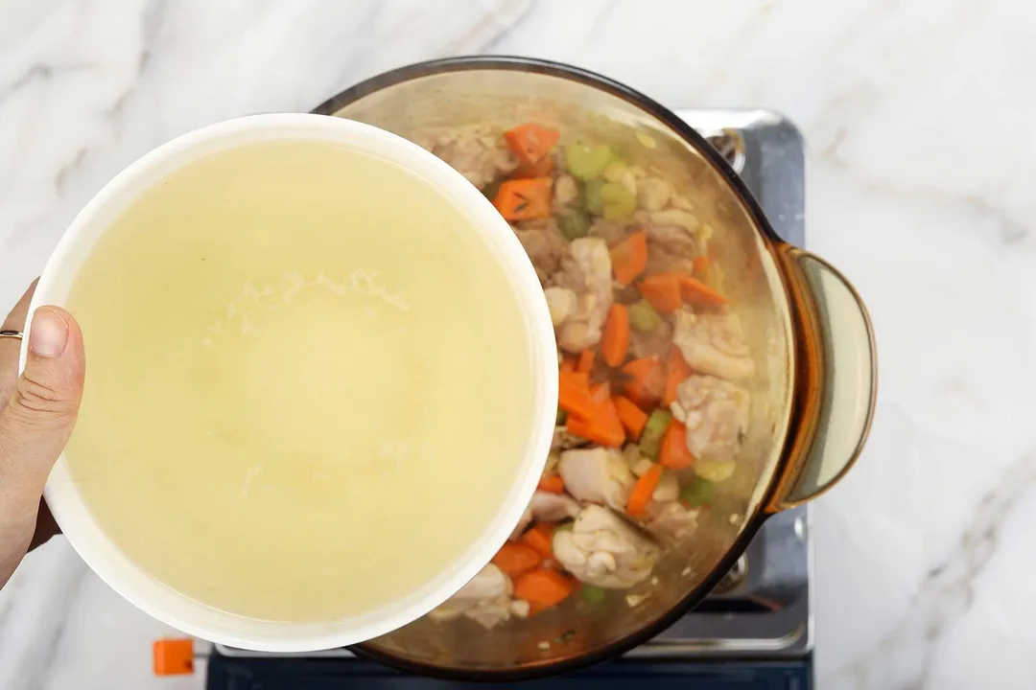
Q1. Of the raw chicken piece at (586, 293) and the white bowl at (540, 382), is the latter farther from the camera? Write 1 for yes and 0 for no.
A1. 0

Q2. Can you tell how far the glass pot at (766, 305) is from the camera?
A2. 470 millimeters

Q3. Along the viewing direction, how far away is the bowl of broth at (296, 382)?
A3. 387 millimeters

